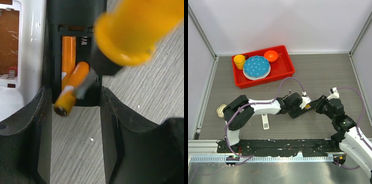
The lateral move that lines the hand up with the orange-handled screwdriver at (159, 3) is 2.0 centimetres to the right.
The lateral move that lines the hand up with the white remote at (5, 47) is 4.9 centimetres to the left.
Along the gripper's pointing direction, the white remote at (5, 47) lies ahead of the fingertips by 1.4 centimetres.
